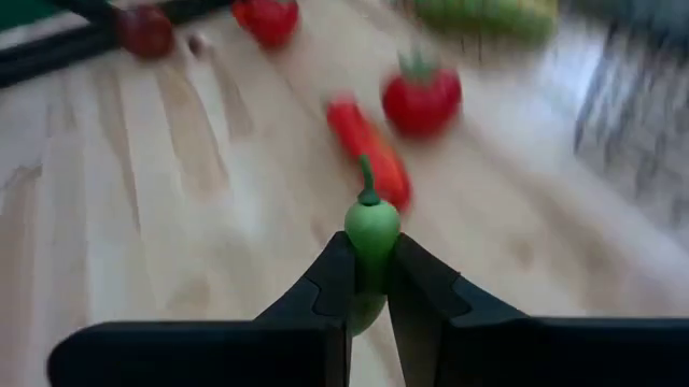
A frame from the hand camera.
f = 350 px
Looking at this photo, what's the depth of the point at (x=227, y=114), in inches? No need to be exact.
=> roughly 15 in
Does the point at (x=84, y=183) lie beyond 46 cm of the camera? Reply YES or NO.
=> NO
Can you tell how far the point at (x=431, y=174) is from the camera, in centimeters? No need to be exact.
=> roughly 30 cm
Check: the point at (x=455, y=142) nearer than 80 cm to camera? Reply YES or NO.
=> YES
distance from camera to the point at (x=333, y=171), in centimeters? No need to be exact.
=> roughly 32 cm
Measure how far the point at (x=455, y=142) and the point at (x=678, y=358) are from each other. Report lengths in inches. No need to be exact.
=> roughly 12 in
